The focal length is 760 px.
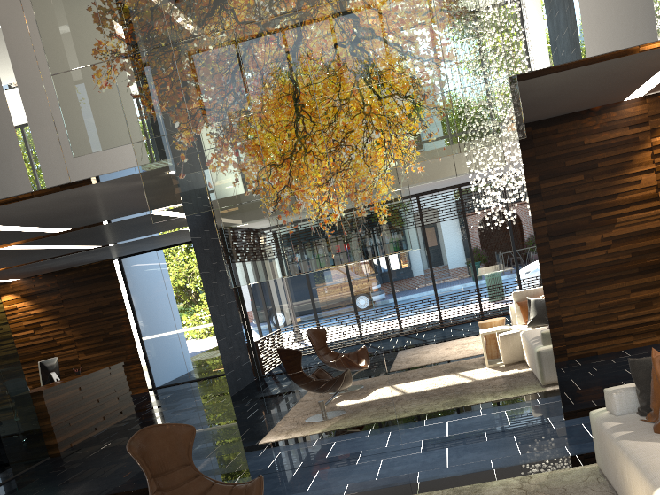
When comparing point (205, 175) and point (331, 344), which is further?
point (331, 344)

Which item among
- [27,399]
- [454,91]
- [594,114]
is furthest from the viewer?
[27,399]

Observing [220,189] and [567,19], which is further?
[567,19]

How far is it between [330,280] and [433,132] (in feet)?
5.36

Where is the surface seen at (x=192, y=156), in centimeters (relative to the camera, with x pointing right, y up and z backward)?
(-97, 62, -576)

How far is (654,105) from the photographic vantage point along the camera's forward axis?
29.4 ft

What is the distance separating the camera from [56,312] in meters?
16.3

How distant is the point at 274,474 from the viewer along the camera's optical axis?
21.5 ft

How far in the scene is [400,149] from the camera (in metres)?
5.54

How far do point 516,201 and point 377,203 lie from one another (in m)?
1.39

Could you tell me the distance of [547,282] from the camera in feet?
29.9

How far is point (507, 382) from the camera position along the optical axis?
20.7ft

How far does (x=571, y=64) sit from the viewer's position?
6.36 m

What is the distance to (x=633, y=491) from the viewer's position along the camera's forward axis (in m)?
3.63

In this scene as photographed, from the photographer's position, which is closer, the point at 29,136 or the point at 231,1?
the point at 231,1

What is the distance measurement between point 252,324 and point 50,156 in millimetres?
2192

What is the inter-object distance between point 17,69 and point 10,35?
259 mm

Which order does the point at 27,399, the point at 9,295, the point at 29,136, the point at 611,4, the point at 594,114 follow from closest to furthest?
the point at 611,4 → the point at 29,136 → the point at 594,114 → the point at 27,399 → the point at 9,295

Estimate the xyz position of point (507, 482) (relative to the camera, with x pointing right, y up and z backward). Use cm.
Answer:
(119, -156, -490)

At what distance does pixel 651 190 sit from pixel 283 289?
15.8 feet

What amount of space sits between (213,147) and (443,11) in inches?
70.9

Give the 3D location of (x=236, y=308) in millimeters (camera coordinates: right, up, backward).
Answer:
(-806, -529, -6665)

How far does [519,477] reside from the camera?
16.2ft
